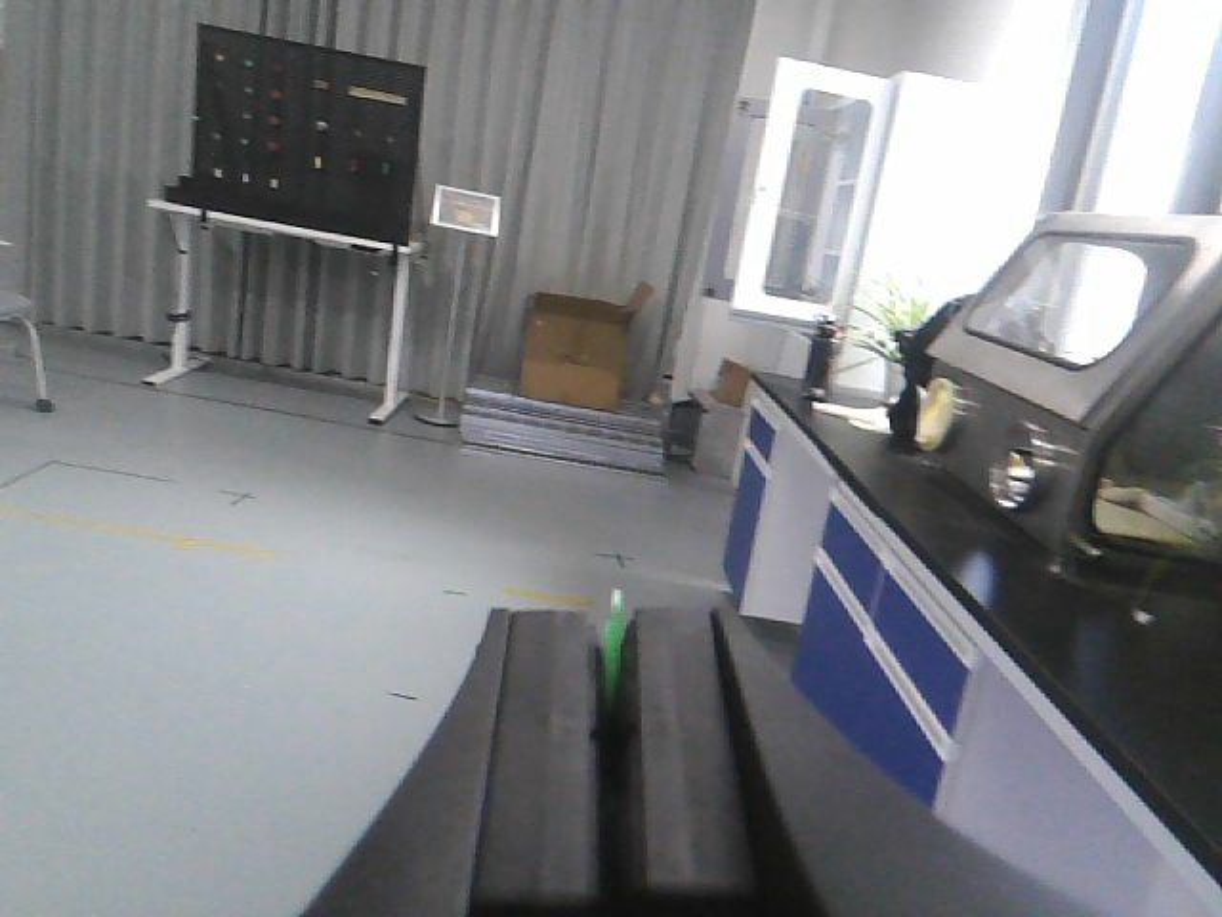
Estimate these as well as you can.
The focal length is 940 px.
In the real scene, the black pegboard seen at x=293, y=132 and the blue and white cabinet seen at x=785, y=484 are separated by 273 centimeters, point to point.
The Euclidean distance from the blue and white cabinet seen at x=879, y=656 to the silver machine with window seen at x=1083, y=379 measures 56 centimeters.
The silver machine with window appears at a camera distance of 142 centimeters.
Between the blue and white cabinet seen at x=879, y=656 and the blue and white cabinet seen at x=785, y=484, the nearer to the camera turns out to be the blue and white cabinet seen at x=879, y=656.
